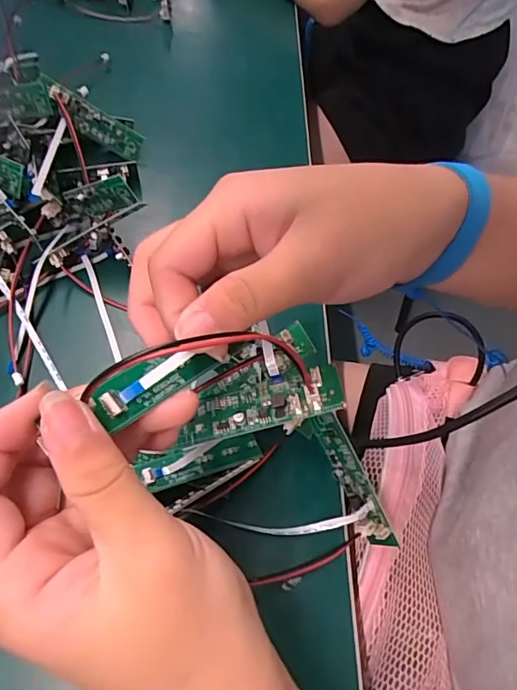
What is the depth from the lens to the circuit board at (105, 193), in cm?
32.1
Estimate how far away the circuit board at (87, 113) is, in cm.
37.6
